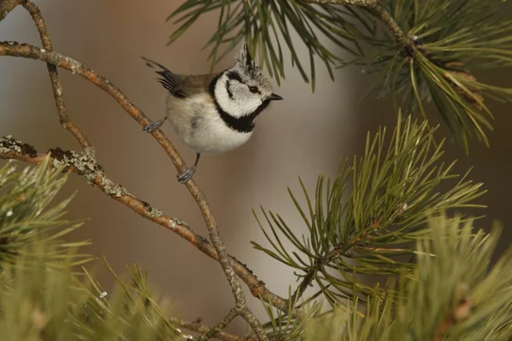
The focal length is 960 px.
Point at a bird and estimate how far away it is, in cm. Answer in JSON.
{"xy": [214, 105], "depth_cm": 64.0}
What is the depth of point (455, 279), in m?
0.296
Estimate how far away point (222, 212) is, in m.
0.851
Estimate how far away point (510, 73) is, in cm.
74.3
